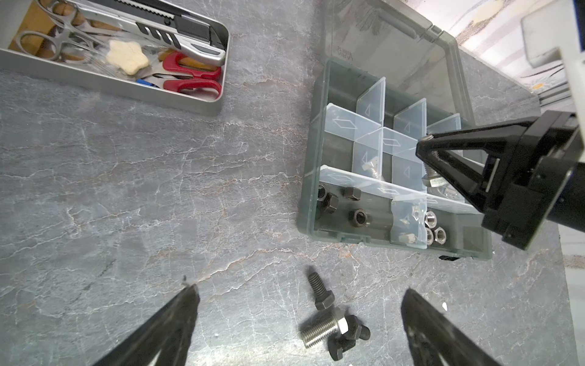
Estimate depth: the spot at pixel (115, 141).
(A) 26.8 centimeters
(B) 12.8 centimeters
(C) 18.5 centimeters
C
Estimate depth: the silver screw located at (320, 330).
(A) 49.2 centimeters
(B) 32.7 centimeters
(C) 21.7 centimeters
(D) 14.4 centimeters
C
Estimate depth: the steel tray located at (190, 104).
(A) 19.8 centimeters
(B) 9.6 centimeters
A
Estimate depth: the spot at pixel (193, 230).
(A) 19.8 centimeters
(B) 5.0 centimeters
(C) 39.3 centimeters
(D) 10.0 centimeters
A
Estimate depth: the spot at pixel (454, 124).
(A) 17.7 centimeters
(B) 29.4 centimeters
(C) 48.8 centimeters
B
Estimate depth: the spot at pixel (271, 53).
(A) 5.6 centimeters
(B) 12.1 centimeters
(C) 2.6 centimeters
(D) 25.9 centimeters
D
